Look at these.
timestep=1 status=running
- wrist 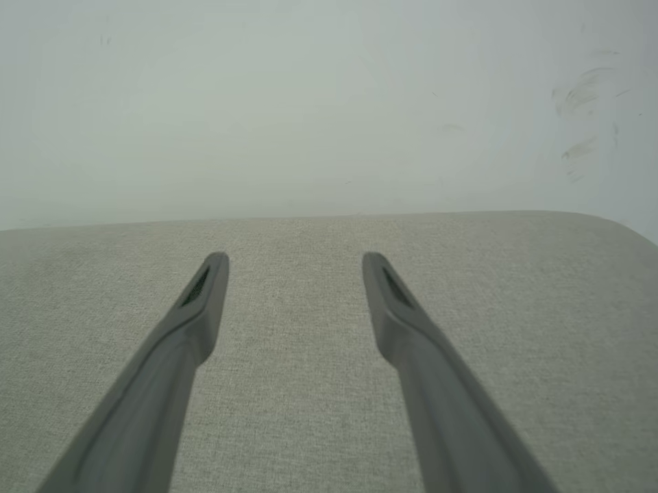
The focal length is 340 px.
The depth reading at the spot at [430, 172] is 60.2 centimetres.
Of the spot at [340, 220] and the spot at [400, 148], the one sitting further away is the spot at [400, 148].
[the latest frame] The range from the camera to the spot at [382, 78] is 52.4 centimetres.
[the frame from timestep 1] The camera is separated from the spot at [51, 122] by 56.5 centimetres.
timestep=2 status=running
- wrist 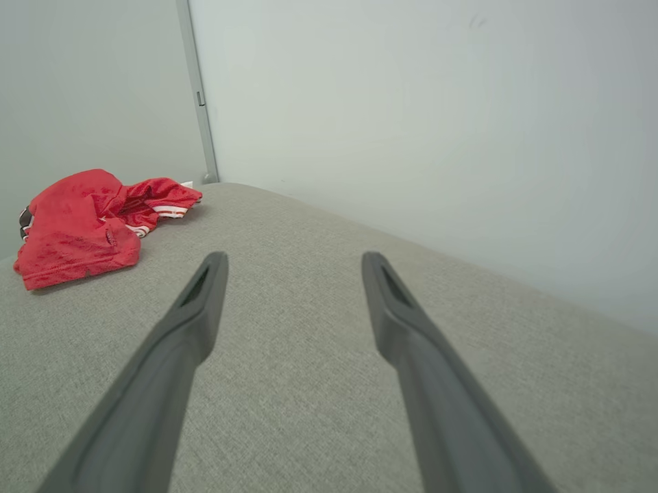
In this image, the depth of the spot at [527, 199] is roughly 50.1 centimetres.
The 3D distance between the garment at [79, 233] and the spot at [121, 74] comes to 55.0 centimetres.
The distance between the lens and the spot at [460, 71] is 48.7 centimetres.
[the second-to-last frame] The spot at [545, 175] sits 59.8 centimetres from the camera.
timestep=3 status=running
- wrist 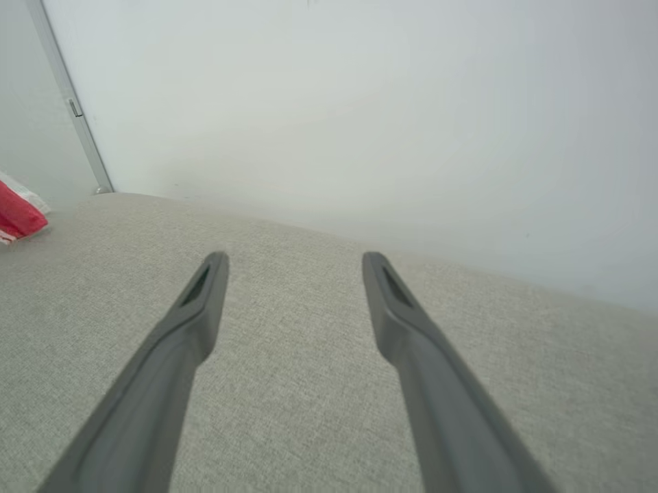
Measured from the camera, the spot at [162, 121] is 66.5 centimetres away.
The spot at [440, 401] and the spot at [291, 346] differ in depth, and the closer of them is the spot at [440, 401].
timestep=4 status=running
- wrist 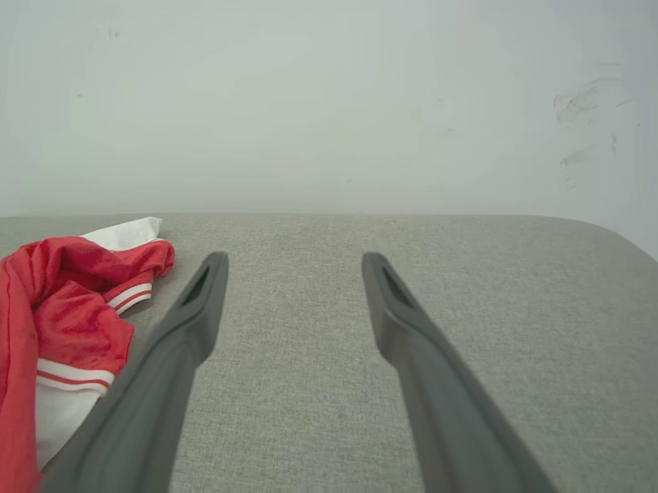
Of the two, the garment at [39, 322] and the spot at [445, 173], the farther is the spot at [445, 173].
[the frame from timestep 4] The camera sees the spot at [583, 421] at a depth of 22.6 centimetres.
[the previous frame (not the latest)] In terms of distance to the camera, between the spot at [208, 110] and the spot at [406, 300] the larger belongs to the spot at [208, 110].
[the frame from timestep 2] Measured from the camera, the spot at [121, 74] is 69.3 centimetres away.
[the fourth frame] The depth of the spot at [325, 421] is 21.8 centimetres.
